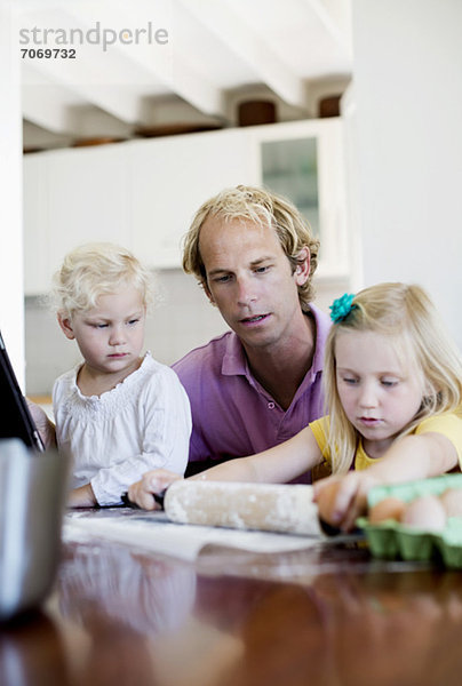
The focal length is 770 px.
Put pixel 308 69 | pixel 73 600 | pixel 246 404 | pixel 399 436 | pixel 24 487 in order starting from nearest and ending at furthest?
pixel 24 487 < pixel 73 600 < pixel 399 436 < pixel 246 404 < pixel 308 69

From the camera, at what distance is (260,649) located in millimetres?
427

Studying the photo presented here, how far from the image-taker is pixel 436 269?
219 cm

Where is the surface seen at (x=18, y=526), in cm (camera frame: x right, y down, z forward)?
(-13, 11, 47)

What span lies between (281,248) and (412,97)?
79cm

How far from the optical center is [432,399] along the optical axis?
1254 millimetres

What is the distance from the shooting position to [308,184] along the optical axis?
491 centimetres

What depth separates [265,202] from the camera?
172 centimetres

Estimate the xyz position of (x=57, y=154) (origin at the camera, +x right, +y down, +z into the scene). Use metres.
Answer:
(-1.18, -1.28, 5.26)

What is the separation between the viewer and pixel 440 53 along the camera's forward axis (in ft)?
7.14

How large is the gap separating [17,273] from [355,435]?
80.7 inches

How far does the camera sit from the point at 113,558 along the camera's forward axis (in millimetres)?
712

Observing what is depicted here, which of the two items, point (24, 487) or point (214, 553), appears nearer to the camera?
point (24, 487)

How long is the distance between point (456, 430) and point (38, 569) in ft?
2.65

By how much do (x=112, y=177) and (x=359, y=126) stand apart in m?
3.16

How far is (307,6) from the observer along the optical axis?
3.67 m

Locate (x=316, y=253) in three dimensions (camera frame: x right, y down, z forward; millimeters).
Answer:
(208, -219, 1885)

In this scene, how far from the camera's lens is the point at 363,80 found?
7.34 feet

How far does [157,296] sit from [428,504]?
0.98 m

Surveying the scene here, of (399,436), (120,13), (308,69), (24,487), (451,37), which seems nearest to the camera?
(24,487)

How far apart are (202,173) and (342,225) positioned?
0.97 meters

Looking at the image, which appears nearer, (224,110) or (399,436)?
(399,436)

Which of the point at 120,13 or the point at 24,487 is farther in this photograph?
the point at 120,13
